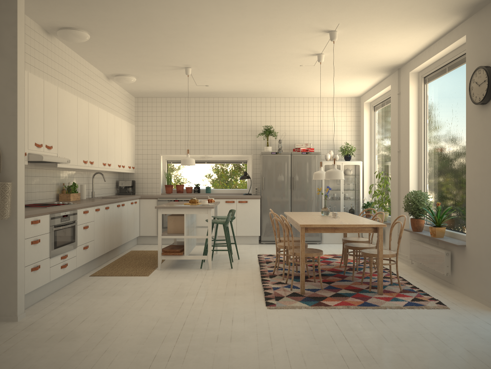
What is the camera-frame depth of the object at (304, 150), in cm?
834.5
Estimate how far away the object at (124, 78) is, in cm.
692.3
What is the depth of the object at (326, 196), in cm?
552.3
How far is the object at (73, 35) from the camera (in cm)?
484.9
